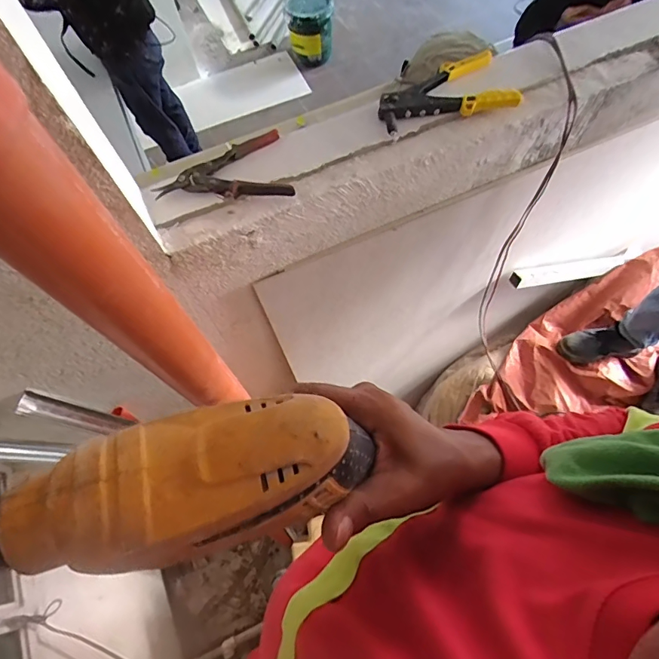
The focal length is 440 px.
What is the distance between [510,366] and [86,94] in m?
1.981

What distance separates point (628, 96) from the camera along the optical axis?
836 millimetres

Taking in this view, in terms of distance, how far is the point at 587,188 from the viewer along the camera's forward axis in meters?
1.111

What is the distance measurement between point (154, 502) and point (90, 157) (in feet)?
1.554

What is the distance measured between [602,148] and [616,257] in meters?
0.633

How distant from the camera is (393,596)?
24.7cm

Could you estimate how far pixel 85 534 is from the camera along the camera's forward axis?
0.564 ft

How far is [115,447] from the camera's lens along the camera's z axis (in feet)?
0.621

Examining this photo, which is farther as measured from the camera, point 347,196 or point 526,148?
point 526,148

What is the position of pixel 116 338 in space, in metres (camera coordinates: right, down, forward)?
(-0.284, 0.012, 0.582)

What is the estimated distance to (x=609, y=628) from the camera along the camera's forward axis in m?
0.155

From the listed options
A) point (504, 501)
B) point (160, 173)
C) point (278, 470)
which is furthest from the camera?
point (160, 173)

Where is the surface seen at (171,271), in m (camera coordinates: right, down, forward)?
(-0.267, -0.099, 0.738)

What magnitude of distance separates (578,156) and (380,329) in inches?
24.34

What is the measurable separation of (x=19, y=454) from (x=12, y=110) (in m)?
0.810

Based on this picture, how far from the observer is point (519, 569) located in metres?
0.207

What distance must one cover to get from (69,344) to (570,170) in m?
1.106

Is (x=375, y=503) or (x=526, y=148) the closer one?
(x=375, y=503)

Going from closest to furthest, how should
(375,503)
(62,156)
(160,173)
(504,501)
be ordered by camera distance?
(375,503)
(504,501)
(62,156)
(160,173)

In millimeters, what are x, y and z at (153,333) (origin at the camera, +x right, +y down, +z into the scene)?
(-249, 6, 618)

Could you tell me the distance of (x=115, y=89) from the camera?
1802 mm

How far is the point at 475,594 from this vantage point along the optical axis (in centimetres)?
20.8
